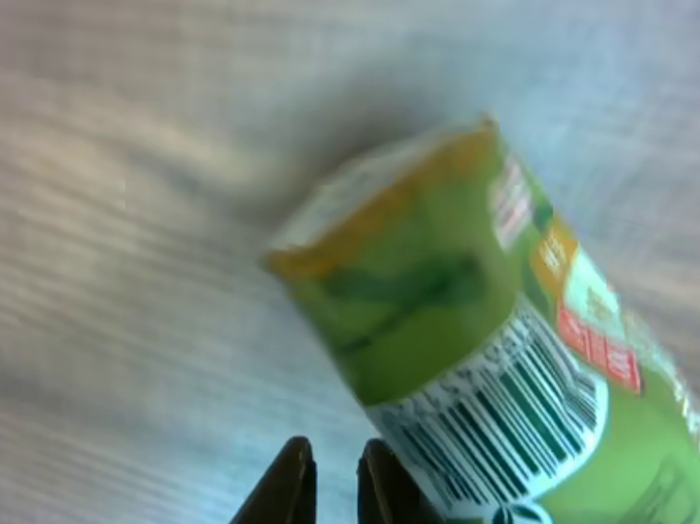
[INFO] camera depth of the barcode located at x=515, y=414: 8 centimeters
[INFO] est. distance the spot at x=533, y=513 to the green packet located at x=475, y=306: 3 centimeters
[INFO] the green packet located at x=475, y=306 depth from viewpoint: 8 centimeters
